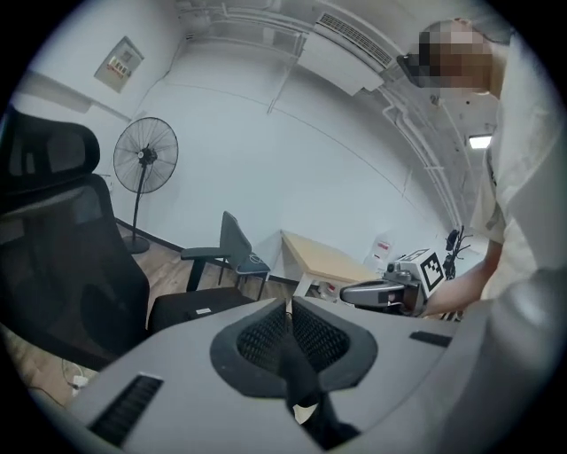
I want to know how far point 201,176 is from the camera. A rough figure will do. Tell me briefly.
Looking through the camera, point 201,176 is about 53 in away.
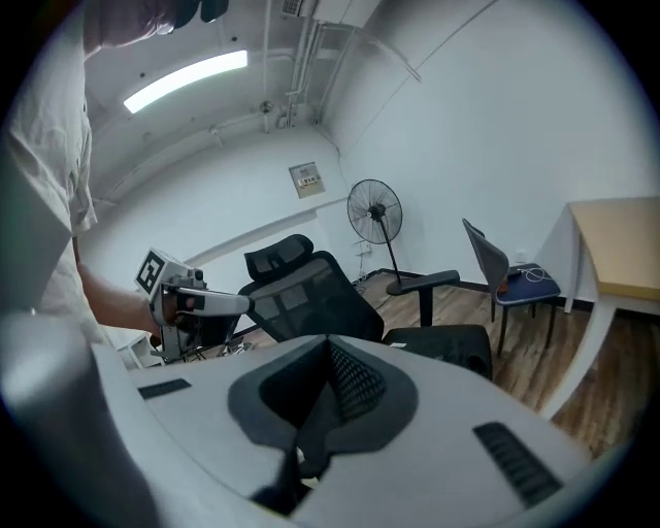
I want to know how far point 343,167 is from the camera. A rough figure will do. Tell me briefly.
Looking through the camera, point 343,167 is about 97 in away.
